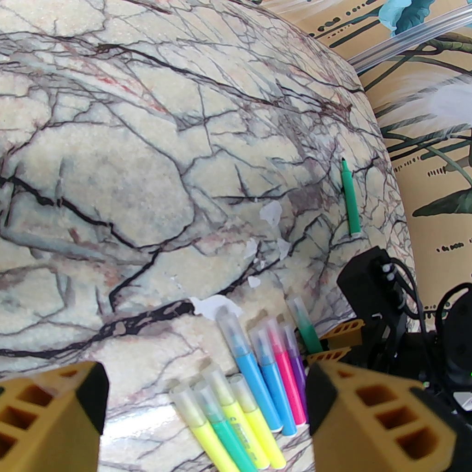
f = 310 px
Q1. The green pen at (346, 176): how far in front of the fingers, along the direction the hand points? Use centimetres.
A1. 33.1

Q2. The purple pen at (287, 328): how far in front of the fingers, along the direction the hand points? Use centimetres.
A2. 13.0

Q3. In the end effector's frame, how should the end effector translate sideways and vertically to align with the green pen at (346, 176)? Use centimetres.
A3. right 22.2, down 4.0

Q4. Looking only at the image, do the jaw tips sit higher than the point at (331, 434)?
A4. yes

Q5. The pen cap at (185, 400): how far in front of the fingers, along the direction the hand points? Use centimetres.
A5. 5.4

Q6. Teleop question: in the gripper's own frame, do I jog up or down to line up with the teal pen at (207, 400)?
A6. down

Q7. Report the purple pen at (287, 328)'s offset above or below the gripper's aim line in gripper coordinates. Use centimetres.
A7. down 12.2

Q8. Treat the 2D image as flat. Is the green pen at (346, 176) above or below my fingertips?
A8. above

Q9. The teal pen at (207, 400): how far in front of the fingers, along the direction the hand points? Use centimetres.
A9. 5.9

